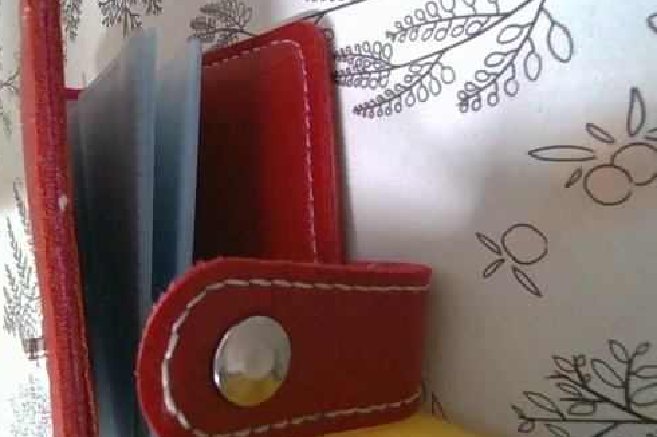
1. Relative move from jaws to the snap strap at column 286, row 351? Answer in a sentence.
The arm brings its fingertips to the snap strap at column 286, row 351 by translating the gripper 0.005m to the left, 0.032m up and 0.023m back.
